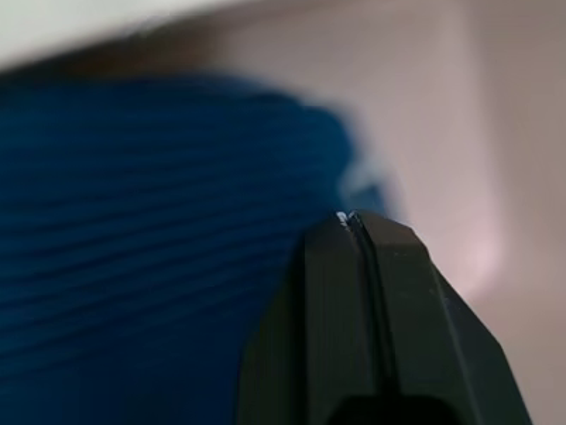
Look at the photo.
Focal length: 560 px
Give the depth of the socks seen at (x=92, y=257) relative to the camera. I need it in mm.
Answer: 94 millimetres
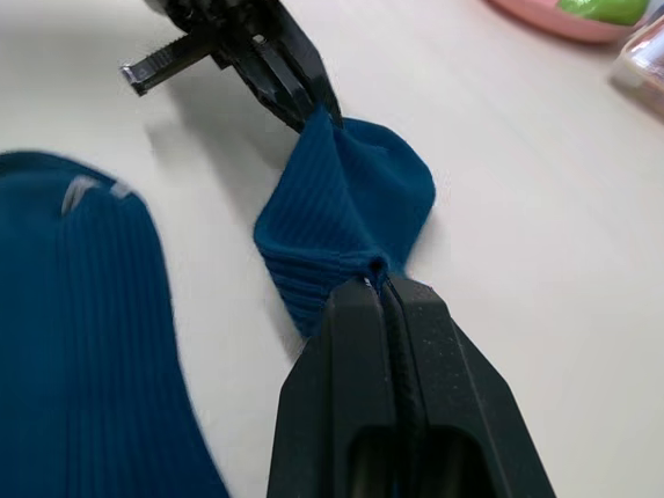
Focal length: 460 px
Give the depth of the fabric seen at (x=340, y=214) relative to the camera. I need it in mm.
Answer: 162 millimetres
